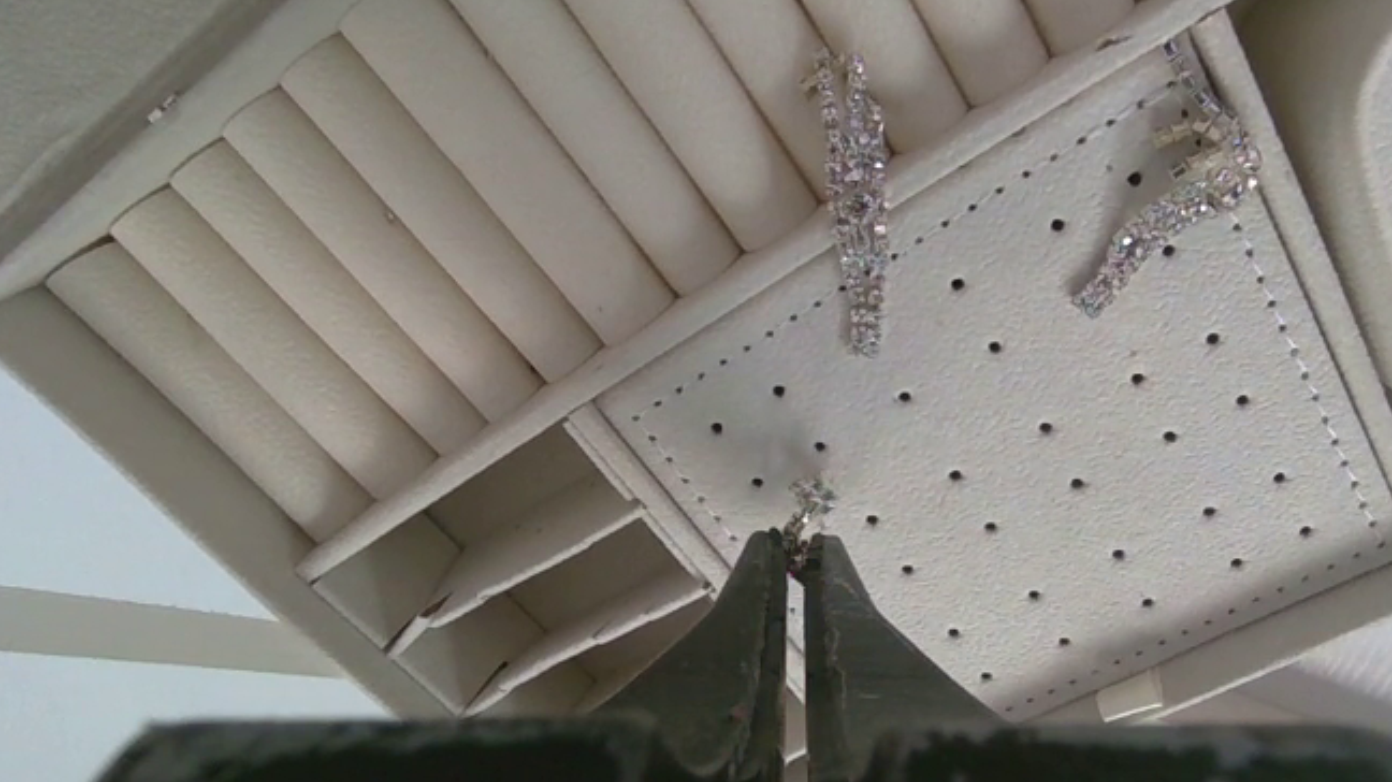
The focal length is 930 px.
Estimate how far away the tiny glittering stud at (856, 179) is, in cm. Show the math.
True span ≈ 3.9 cm
Opposite edges: (836, 57), (882, 325)
Span in the image = √((882 - 836)² + (325 - 57)²) = 272 px
Distance from the camera = focal length × true span / span in the image = 930 × 3.9 / 272 = 13.3 cm
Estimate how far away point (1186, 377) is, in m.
0.143
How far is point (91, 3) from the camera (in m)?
0.118
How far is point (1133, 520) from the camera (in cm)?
15.6
